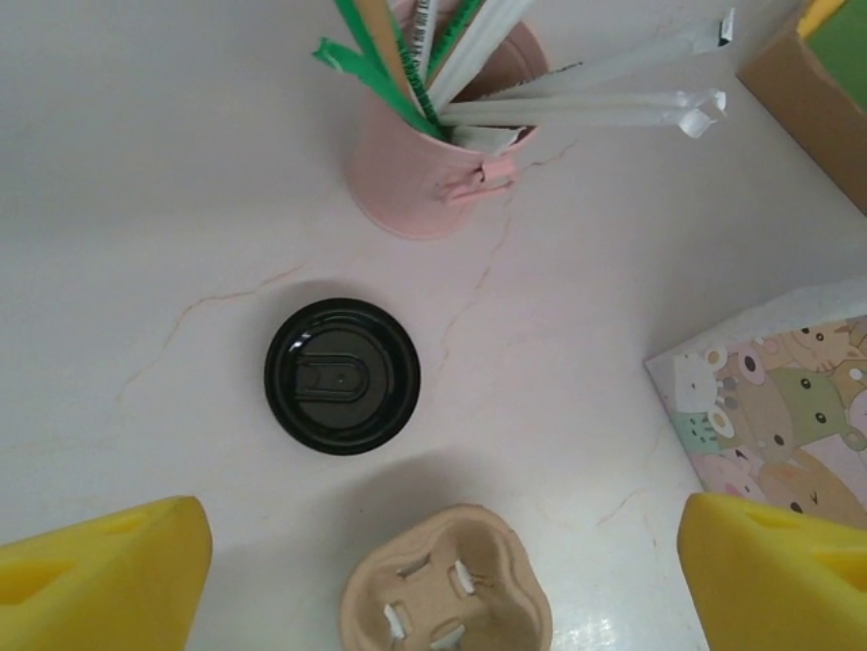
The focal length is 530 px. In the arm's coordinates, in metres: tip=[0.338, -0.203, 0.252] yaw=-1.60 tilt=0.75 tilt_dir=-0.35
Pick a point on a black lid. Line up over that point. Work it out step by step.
Black lid: pixel (342, 365)
Spot straight below the gripper: (332, 483)
Error right in the picture ≈ 0.002 m
Error up in the picture ≈ 0.067 m
Picture right, in the arm's axes = (cos(yaw), sin(yaw)) = (cos(-1.60), sin(-1.60)) = (-0.029, -1.000)
Picture up, in the arm's axes = (-sin(yaw), cos(yaw)) = (1.000, -0.029)
Move = error right × picture right + error up × picture up = 0.002 × (-0.029, -1.000) + 0.067 × (1.000, -0.029) = (0.067, -0.004) m
Goal = tip + move = (0.338, -0.203) + (0.067, -0.004) = (0.405, -0.207) m
Length of the move = √(0.067² + (-0.004)²) = 0.067 m
Lined up before moving (within 0.02 m)? 0.067 ≥ 0.02, so no
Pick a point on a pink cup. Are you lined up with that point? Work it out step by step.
Pink cup: pixel (416, 183)
Spot straight below the gripper: (332, 483)
Error right in the picture ≈ 0.032 m
Error up in the picture ≈ 0.157 m
Picture right, in the arm's axes = (cos(yaw), sin(yaw)) = (cos(-1.60), sin(-1.60)) = (-0.029, -1.000)
Picture up, in the arm's axes = (-sin(yaw), cos(yaw)) = (1.000, -0.029)
Move = error right × picture right + error up × picture up = 0.032 × (-0.029, -1.000) + 0.157 × (1.000, -0.029) = (0.156, -0.037) m
Goal = tip + move = (0.338, -0.203) + (0.156, -0.037) = (0.494, -0.240) m
Length of the move = √(0.156² + (-0.037)²) = 0.160 m
Lined up (within 0.02 m)? 0.160 ≥ 0.02, so no
